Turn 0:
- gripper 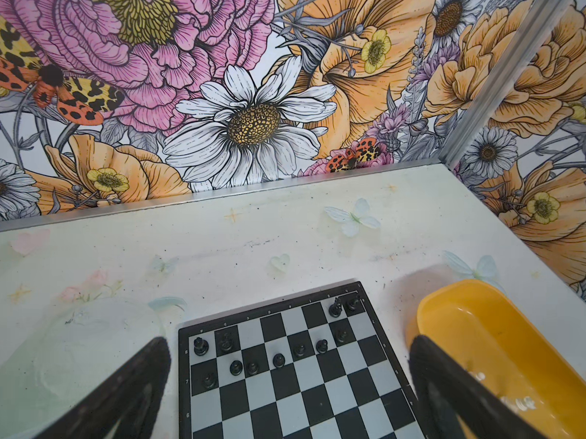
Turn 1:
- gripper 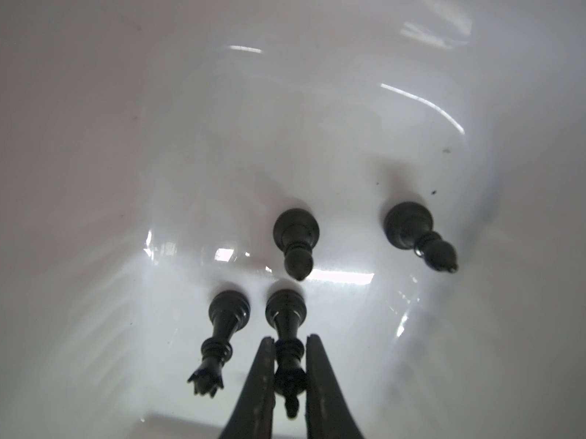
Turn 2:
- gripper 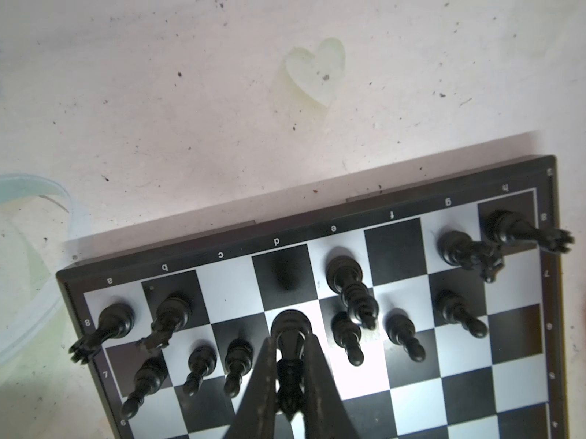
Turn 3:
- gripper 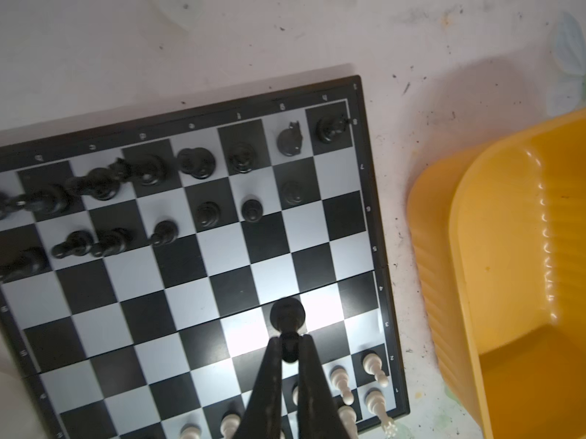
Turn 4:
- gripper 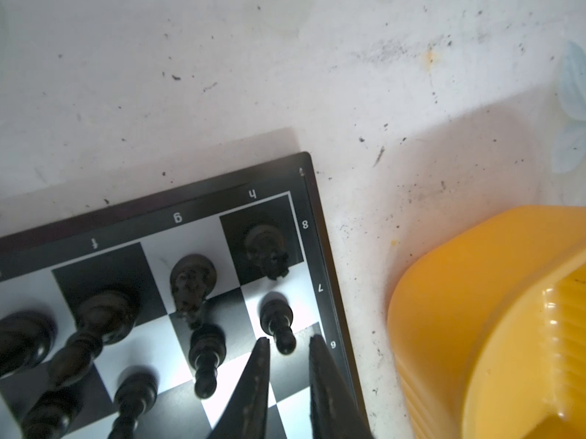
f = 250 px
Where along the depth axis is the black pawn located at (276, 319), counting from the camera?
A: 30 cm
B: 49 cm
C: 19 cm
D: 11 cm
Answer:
D: 11 cm
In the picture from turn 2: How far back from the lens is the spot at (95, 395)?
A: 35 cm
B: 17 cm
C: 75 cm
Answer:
B: 17 cm
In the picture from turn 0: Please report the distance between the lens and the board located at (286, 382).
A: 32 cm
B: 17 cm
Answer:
A: 32 cm
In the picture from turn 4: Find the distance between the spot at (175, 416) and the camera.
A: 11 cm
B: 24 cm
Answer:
A: 11 cm
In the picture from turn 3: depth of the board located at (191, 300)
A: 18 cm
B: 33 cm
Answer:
A: 18 cm
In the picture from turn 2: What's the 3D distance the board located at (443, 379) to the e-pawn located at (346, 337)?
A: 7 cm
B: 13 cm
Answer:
A: 7 cm
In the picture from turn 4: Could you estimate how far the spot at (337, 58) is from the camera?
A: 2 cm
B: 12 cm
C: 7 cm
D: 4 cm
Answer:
B: 12 cm
